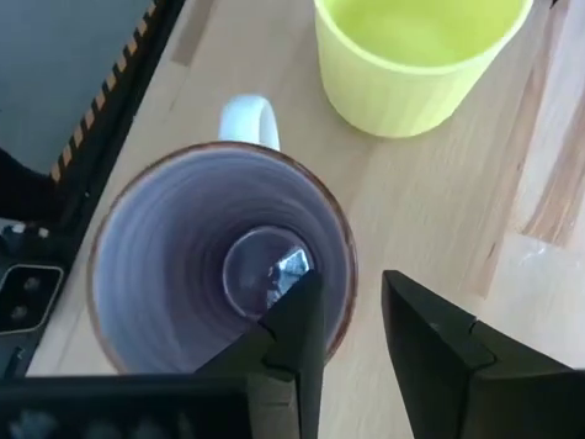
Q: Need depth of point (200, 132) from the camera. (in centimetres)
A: 28 centimetres
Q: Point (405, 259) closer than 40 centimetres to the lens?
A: yes
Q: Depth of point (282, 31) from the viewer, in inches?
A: 11 inches
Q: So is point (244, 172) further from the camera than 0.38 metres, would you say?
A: no
